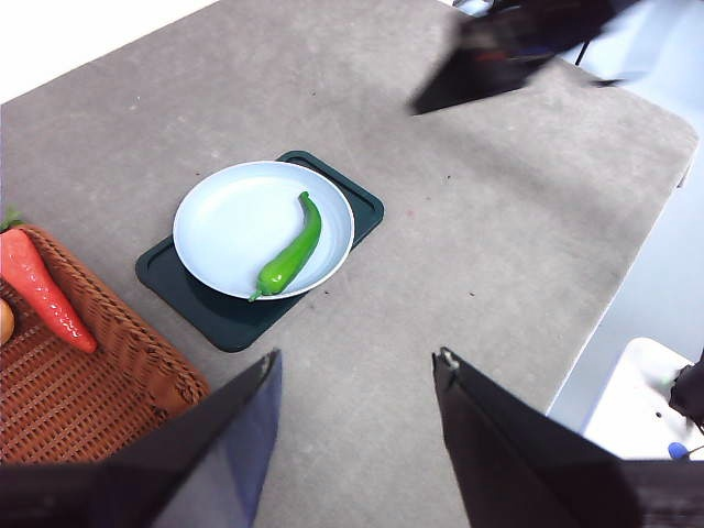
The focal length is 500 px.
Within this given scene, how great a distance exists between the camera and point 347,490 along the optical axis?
44.3 cm

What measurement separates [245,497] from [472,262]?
1.722 feet

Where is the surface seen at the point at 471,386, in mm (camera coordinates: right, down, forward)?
(24, 26, 106)

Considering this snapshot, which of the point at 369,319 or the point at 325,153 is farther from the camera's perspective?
the point at 325,153

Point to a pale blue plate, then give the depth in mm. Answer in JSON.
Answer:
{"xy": [226, 220], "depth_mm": 602}

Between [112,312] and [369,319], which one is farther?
[369,319]

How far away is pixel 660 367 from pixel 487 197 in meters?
0.282

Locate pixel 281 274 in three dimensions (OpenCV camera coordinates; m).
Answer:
(-0.084, 0.010, 0.530)

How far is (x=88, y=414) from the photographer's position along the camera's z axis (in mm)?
446

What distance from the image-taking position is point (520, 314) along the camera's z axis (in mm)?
565

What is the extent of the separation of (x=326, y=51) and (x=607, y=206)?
497 mm

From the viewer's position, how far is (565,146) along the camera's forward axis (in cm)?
73.6

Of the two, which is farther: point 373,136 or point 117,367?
point 373,136

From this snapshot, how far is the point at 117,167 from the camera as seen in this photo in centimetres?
63.8

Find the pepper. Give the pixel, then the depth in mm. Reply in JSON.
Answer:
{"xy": [292, 251], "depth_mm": 555}

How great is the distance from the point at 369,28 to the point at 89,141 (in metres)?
0.496

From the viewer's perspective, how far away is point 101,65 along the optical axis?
0.750m

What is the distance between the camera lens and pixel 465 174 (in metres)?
0.686

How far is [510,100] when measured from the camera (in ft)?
2.588
